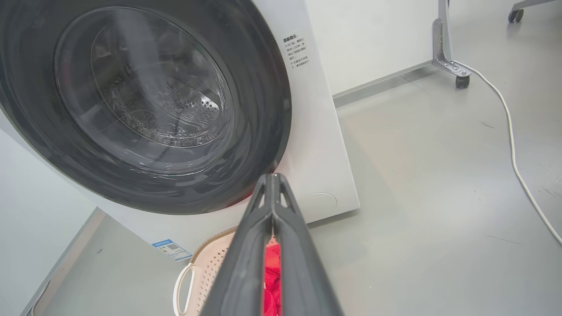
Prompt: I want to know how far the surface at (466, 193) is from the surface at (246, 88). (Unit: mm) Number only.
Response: 572

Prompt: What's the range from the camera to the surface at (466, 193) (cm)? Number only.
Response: 52.3

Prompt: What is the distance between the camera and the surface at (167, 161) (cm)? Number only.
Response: 47.4

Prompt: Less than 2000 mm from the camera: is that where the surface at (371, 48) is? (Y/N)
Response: Y

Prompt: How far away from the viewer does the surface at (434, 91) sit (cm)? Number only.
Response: 90.5

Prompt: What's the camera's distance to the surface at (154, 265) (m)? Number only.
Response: 0.822

